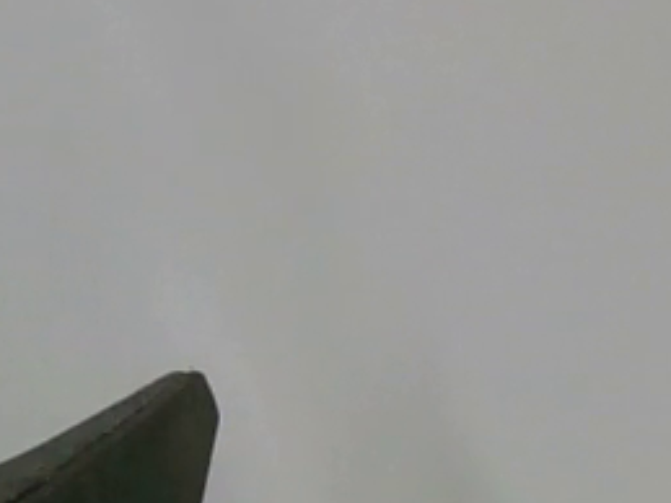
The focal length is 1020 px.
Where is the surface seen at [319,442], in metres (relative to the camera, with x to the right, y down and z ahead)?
(-0.004, 0.052, 0.279)

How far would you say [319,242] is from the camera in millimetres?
305

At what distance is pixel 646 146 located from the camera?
33.3 centimetres

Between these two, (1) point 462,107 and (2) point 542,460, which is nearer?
(2) point 542,460

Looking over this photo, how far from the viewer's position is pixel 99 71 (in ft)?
1.058

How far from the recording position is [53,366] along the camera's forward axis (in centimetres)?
28.1

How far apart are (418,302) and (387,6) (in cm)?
10.9

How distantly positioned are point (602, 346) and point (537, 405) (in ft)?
0.096

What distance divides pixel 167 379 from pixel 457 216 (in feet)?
0.597

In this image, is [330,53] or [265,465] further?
[330,53]

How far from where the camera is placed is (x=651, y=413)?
29.2 cm

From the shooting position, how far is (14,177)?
304 mm

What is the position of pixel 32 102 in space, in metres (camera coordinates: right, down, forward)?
(-0.087, -0.044, 0.315)

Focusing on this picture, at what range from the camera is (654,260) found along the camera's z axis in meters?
0.314

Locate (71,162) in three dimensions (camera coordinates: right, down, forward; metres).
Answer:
(-0.075, -0.026, 0.308)

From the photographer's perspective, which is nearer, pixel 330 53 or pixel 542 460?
pixel 542 460

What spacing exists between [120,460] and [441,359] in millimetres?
181

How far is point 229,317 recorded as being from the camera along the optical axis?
29.2 centimetres

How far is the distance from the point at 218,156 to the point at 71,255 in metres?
0.052

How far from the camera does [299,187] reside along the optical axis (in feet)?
1.024
